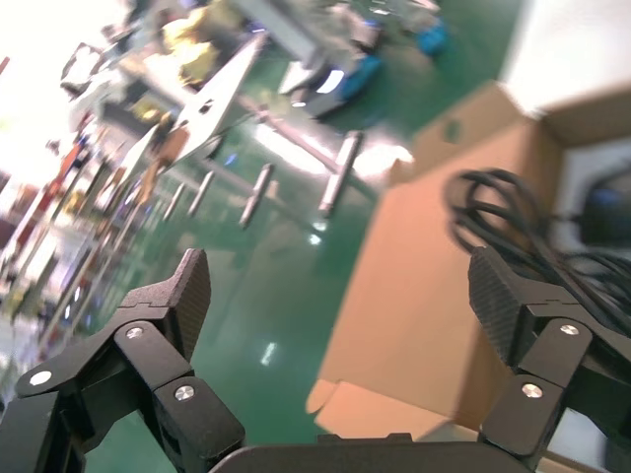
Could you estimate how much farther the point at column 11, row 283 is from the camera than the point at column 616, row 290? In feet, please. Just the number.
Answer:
12.6
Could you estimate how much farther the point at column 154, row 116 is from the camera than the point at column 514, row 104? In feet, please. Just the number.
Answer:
13.2
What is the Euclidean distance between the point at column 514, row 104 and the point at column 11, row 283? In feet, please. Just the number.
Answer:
16.2
